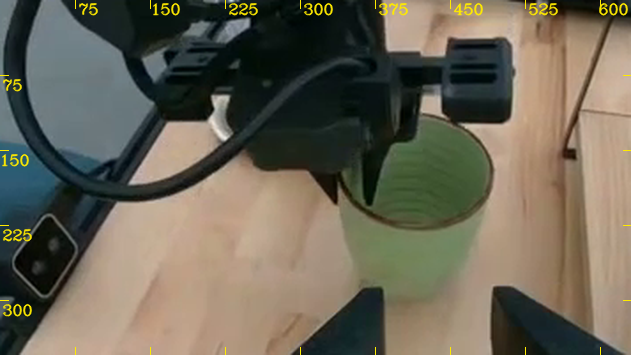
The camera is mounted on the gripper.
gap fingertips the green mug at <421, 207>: 26.7 centimeters.
